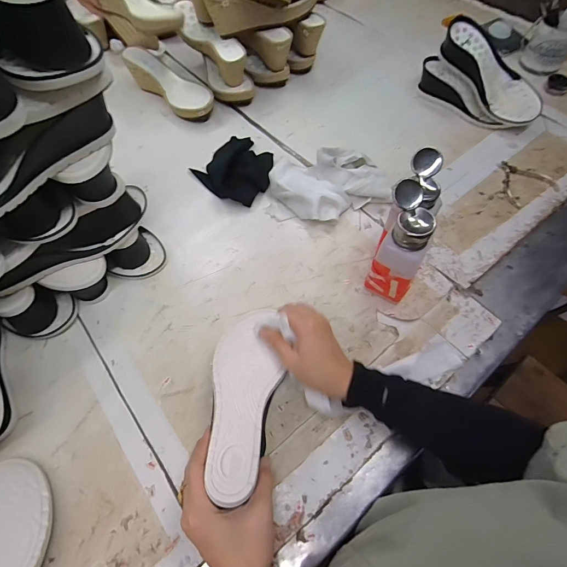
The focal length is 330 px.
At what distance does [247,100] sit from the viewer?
672 millimetres

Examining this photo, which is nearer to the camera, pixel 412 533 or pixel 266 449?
pixel 412 533

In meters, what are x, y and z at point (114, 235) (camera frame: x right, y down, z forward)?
(-0.222, -0.063, 0.436)

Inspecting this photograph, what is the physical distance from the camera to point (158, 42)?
773mm

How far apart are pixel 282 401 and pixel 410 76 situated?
68.2 cm

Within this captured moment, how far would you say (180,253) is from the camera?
51.3 centimetres

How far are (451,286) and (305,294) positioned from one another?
0.207m

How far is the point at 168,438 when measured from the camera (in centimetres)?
38.5

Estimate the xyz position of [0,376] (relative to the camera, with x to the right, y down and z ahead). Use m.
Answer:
(-0.357, 0.118, 0.416)

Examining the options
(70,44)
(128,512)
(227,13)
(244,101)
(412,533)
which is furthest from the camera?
(244,101)

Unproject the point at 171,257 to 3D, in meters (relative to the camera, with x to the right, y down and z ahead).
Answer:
(-0.171, -0.039, 0.508)

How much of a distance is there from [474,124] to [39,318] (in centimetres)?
79.6

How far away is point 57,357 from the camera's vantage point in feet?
1.426

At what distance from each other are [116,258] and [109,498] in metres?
0.305

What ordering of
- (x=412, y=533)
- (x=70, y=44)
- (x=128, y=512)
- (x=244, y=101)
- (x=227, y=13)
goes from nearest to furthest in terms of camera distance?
(x=412, y=533)
(x=70, y=44)
(x=128, y=512)
(x=227, y=13)
(x=244, y=101)

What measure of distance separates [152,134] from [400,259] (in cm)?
53.4

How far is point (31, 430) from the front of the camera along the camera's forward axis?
391mm

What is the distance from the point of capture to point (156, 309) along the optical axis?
1.532 ft

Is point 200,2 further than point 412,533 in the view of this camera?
Yes

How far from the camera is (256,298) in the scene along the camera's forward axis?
47.2 cm

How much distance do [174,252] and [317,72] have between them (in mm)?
511

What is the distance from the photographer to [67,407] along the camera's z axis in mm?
405
